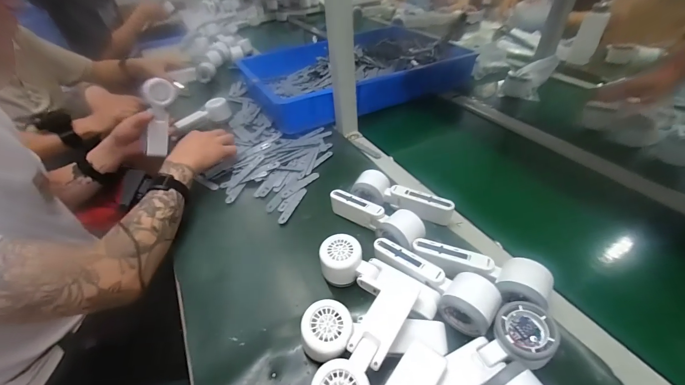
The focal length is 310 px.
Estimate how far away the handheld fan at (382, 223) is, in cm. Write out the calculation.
Endpoints: (330, 197), (425, 236)
True span ~ 16.4 cm
Span in the image = sqrt((425 - 330)**2 + (236 - 197)**2) = 103 px
Distance from the camera = focal length * true span / span in the image = 310 * 16.4 / 103 = 49.4 cm
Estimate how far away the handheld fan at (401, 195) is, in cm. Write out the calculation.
Endpoints: (356, 179), (451, 216)
True span ~ 17.1 cm
Span in the image = sqrt((451 - 356)**2 + (216 - 179)**2) = 102 px
Distance from the camera = focal length * true span / span in the image = 310 * 17.1 / 102 = 52.0 cm
